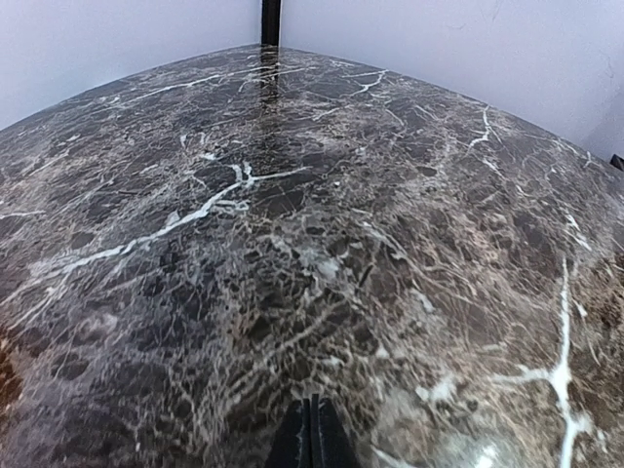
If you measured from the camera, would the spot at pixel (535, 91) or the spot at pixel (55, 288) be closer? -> spot at pixel (55, 288)
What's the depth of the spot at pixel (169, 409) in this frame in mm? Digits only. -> 108
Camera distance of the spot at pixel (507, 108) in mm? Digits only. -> 467
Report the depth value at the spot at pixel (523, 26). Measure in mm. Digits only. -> 375
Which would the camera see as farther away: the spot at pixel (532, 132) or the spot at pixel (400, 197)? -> spot at pixel (532, 132)
